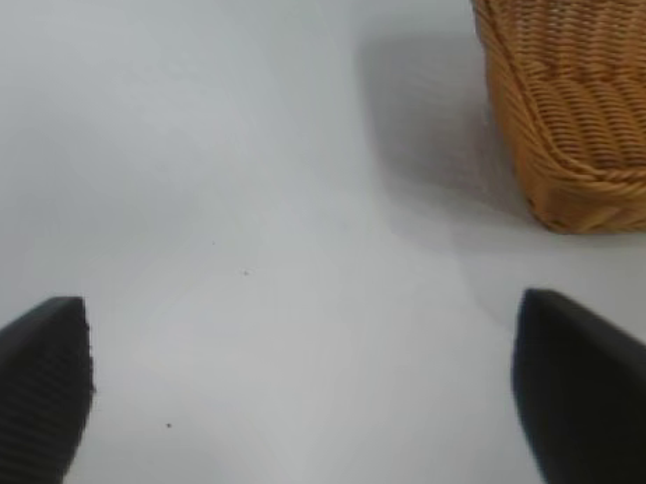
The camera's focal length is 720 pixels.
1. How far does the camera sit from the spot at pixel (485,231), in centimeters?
45.0
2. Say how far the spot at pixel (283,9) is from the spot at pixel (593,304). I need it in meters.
0.328
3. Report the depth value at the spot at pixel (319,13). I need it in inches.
22.5
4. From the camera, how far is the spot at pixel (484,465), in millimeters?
362
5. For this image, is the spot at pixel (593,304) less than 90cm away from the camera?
yes
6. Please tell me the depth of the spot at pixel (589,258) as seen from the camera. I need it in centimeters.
44.2
